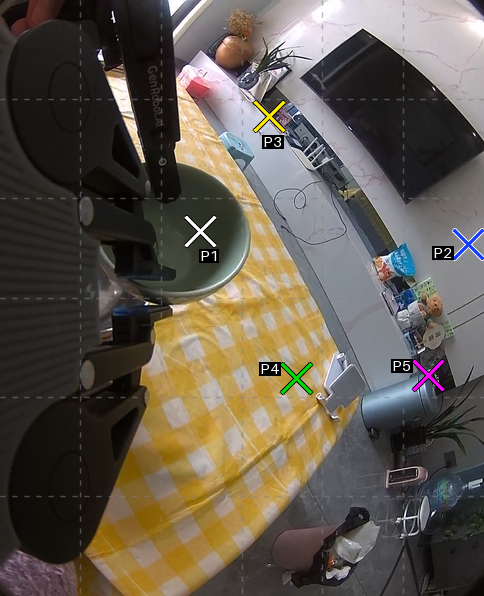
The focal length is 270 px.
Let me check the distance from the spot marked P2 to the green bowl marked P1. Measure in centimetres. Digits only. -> 163.4
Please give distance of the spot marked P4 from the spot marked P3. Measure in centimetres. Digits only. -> 185.6
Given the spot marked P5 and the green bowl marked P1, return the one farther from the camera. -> spot marked P5
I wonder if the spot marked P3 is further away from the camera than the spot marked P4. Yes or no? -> Yes
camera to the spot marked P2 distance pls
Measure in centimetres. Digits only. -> 111.3
